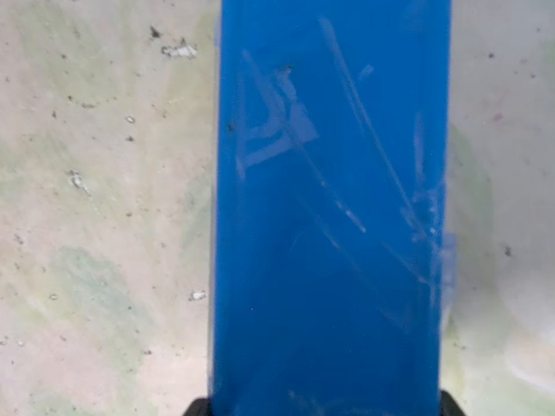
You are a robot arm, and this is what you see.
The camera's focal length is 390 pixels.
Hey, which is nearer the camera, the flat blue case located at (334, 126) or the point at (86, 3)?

The flat blue case located at (334, 126)

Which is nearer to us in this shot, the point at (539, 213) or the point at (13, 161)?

The point at (539, 213)

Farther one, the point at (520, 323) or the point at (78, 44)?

The point at (78, 44)

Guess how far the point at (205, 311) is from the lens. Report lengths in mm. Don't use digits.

One hundred forty-nine millimetres

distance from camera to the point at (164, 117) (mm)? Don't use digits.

One hundred thirty-seven millimetres

